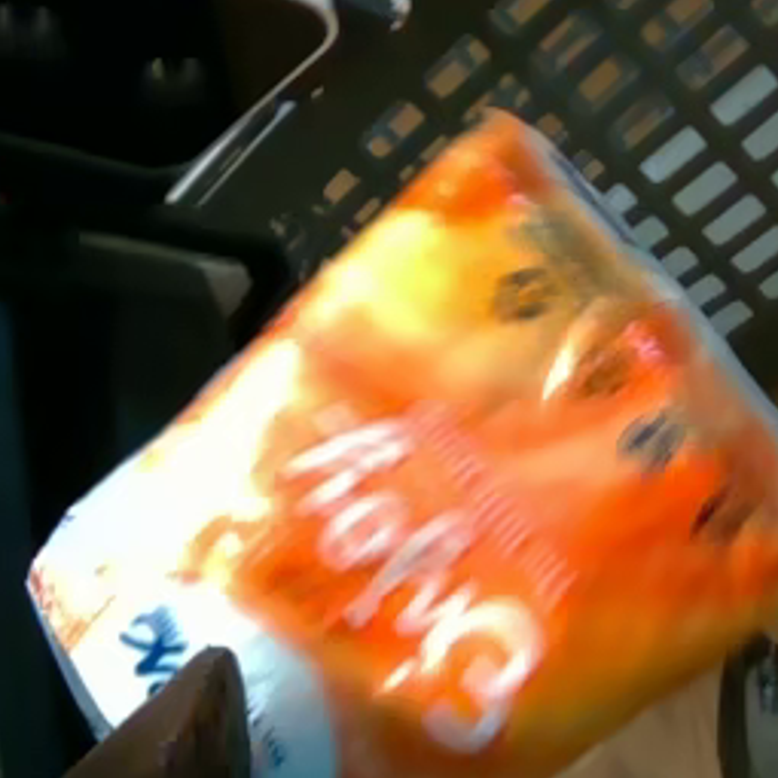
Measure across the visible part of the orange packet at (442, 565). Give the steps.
Actual size ≈ 5.2 cm
Edge pixels: (263, 335), (586, 749)
Size in pixels = sqrt((586 - 263)^2 + (749 - 335)^2) = 525 px
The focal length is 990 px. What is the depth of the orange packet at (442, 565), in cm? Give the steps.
Distance from the camera = focal length * actual size / size in pixels = 990 * 5.2 / 525 = 9.8 cm
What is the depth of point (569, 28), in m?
0.367
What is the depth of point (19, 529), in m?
0.117
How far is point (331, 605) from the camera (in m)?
0.095
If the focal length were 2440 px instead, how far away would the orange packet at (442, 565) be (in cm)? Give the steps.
Distance from the camera = focal length * actual size / size in pixels = 2440 * 5.2 / 525 = 24.2 cm
